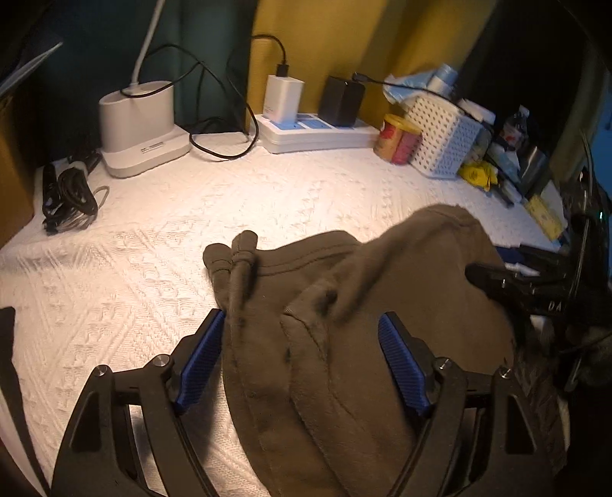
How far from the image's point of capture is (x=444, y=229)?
0.172m

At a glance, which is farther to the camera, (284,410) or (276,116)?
(276,116)

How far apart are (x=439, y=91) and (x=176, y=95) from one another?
0.359m

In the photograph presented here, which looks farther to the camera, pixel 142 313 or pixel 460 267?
pixel 460 267

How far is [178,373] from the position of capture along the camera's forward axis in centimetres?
6.5

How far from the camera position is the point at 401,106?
0.974 feet

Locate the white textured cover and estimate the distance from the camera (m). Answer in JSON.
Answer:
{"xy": [191, 214], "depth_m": 0.163}

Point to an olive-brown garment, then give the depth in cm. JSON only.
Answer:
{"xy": [344, 325], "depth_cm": 11.6}

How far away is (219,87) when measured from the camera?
22.5 centimetres

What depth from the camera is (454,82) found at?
0.750 ft

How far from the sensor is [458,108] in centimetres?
23.4

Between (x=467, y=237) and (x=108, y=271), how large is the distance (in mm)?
289

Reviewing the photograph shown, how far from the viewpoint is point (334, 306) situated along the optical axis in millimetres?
116

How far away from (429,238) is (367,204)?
0.079 m

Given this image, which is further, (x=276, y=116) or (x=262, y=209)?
(x=276, y=116)

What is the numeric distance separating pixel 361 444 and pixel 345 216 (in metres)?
0.172

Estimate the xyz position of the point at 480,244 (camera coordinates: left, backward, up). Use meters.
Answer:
(-0.169, -0.179, 0.009)

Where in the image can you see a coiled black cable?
(69,195)

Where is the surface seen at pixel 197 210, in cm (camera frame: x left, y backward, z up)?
(8.3, -16.8, 3.4)

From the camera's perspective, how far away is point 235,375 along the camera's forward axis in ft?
0.296
